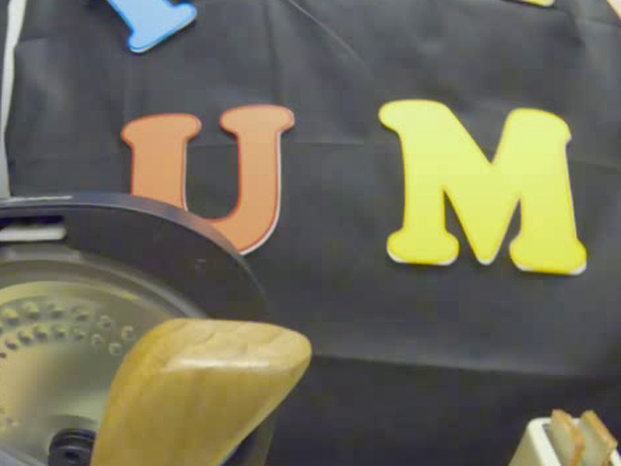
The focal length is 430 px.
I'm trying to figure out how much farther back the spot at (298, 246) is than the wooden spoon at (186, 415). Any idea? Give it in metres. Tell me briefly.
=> Something like 0.623 m.
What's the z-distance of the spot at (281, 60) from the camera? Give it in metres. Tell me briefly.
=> Somewhere near 0.745 m.
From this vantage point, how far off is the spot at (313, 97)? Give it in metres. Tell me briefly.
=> 0.735 m or so.
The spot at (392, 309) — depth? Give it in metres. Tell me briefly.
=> The depth is 0.674 m.
